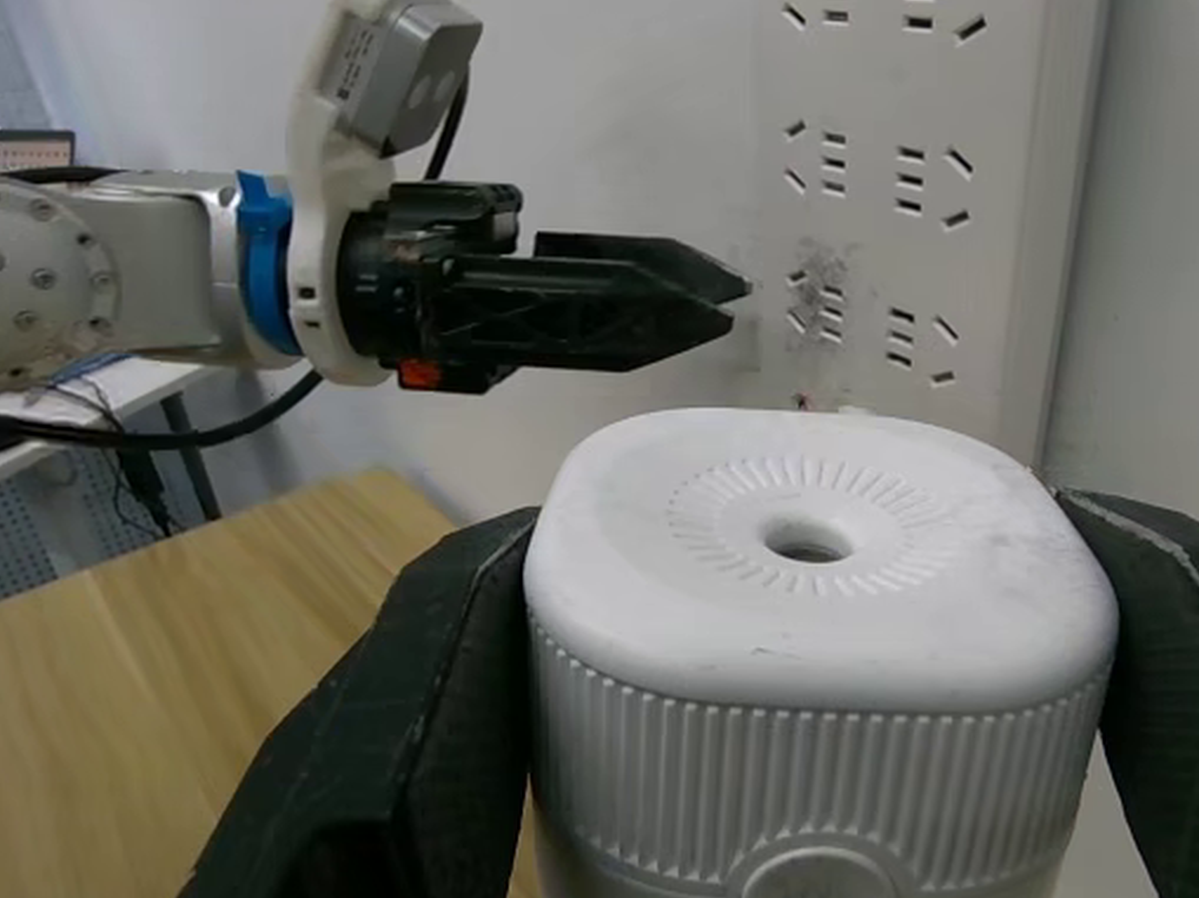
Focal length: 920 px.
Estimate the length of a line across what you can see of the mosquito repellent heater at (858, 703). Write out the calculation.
Real span ≈ 5.0 cm
Edges: (531, 703), (1103, 703)
Span in the image = 1103 − 531 = 572 px
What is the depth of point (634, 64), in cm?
28.2
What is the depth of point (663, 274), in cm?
23.9
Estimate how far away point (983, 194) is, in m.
0.183
